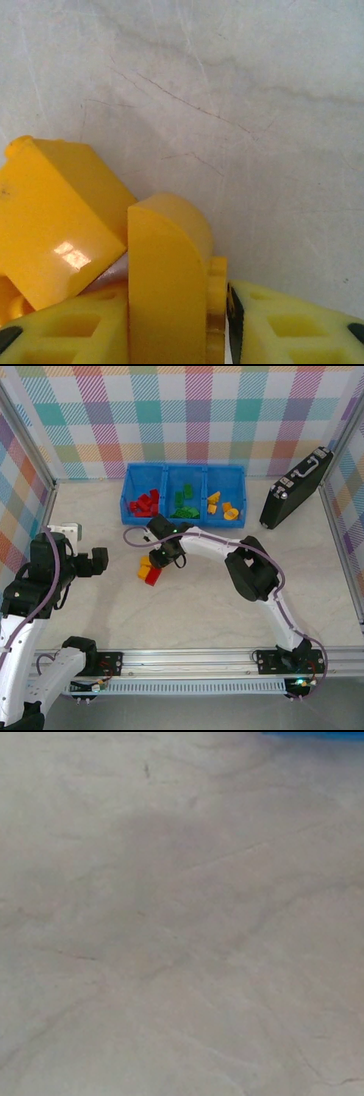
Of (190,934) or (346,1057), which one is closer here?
(346,1057)

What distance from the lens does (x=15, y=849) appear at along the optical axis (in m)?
0.417

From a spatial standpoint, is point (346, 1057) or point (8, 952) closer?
point (346, 1057)

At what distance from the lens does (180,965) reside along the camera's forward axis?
38.1 centimetres

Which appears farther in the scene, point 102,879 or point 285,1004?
point 102,879

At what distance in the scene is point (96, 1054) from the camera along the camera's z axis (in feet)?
1.195

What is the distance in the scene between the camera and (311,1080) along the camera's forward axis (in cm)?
35.1

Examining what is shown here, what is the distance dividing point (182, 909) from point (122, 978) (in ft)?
0.187

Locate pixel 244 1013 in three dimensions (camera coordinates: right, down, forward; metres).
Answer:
(0.038, 0.059, 0.368)

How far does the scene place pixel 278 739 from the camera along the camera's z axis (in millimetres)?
440

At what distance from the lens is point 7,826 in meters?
0.424

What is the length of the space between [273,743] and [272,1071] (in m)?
0.232

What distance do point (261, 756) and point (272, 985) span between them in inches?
6.68

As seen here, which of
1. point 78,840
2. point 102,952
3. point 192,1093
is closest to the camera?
point 192,1093

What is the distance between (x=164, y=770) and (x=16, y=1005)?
187 millimetres

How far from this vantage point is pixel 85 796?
1.410ft

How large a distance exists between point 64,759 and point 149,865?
10.7 centimetres

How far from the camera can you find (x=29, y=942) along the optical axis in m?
0.392

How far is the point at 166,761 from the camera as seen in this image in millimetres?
438

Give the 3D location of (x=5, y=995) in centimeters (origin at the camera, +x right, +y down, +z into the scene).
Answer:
(-10.4, 4.8, 38.1)

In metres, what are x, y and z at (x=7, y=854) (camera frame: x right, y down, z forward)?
(-0.115, -0.040, 0.416)

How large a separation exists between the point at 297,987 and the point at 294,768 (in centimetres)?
16.0

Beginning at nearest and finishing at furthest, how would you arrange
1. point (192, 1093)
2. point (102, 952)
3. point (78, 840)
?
point (192, 1093) → point (102, 952) → point (78, 840)
